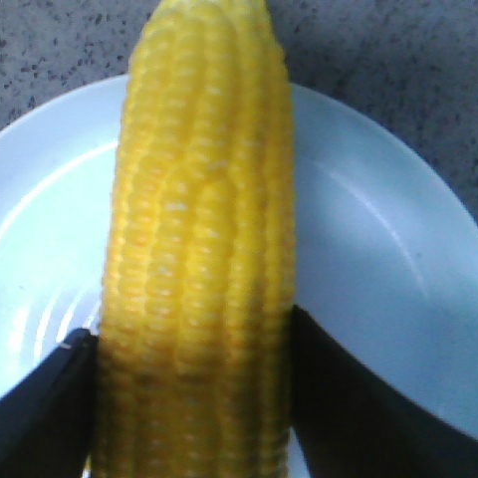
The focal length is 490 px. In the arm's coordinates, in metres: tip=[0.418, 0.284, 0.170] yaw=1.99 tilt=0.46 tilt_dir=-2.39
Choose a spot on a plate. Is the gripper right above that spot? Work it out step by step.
Plate: pixel (401, 279)
Where the gripper would land: (197, 362)
Error right in the picture ≈ 0.056 m
Error up in the picture ≈ 0.017 m
Picture right, in the arm's axes = (cos(yaw), sin(yaw)) = (cos(1.99), sin(1.99)) = (-0.407, 0.913)
Picture up, in the arm's axes = (-sin(yaw), cos(yaw)) = (-0.913, -0.407)
Move = error right · picture right + error up · picture up = 0.056 · (-0.407, 0.913) + 0.017 · (-0.913, -0.407) = (-0.038, 0.044) m
New position = tip + move = (0.418, 0.284) + (-0.038, 0.044) = (0.380, 0.328) m
Distance to move = √((-0.038)² + 0.044²) = 0.058 m
Lined up (within 0.02 m)? 0.058 ≥ 0.02, so no
